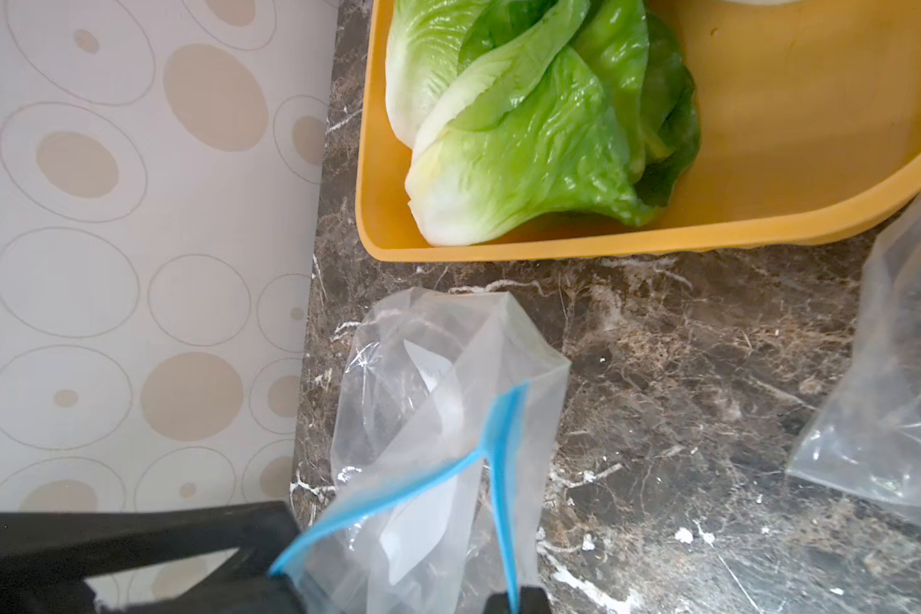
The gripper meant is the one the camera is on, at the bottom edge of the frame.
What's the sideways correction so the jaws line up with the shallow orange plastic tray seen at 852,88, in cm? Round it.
Roughly 15 centimetres to the right for the shallow orange plastic tray seen at 852,88.
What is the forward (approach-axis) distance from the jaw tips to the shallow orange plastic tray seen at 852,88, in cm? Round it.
16 centimetres ahead.
